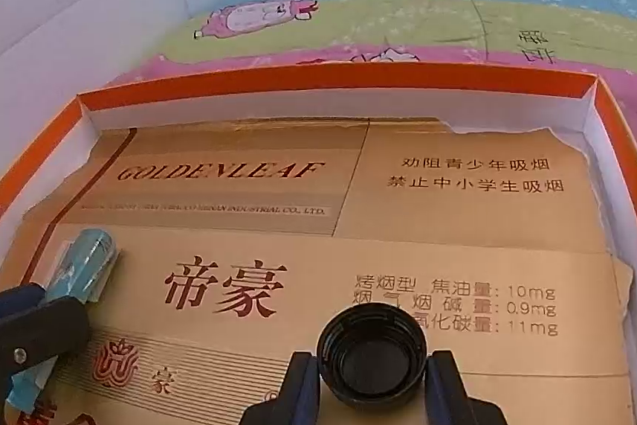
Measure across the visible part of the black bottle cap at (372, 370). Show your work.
Actual size ≈ 3.0 cm
Opposite edges: (372, 303), (372, 408)
Apparent size = 408 − 303 = 105 px
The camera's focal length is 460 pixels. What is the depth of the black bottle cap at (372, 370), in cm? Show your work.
Distance from the camera = focal length × actual size / apparent size = 460 × 3.0 / 105 = 13.1 cm
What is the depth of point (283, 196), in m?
0.19
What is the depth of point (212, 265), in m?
0.17
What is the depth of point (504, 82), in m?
0.20
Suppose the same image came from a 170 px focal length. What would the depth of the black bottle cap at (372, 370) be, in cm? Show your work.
Distance from the camera = focal length × actual size / apparent size = 170 × 3.0 / 105 = 4.9 cm
